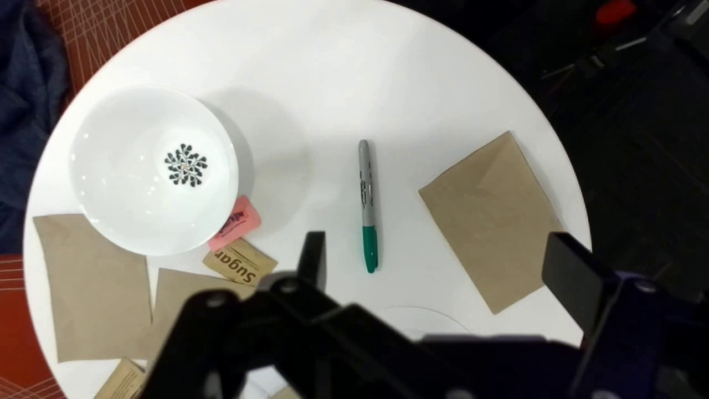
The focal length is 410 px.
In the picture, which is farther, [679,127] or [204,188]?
[679,127]

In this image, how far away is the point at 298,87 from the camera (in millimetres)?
400

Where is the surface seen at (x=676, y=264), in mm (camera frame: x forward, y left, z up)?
(1201, -943, -189)

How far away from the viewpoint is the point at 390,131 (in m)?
0.405

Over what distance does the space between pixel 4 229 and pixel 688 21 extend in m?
1.486

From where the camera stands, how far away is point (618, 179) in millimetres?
1154

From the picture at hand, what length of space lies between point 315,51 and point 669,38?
111.6 centimetres

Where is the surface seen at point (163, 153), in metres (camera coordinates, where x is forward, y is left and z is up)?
(0.408, 0.194, 0.048)

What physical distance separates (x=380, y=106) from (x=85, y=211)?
28.7 centimetres

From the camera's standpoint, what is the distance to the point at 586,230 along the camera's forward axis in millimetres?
420

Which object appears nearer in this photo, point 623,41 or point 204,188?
point 204,188

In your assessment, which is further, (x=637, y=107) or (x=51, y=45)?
(x=637, y=107)

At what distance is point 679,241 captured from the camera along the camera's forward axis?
1186 mm

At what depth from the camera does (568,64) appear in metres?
1.090

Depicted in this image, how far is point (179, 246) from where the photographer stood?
36.9cm

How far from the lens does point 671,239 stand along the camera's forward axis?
1.185 metres

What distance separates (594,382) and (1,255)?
0.936 meters

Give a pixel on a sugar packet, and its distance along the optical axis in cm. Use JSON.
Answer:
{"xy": [239, 262], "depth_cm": 42.5}
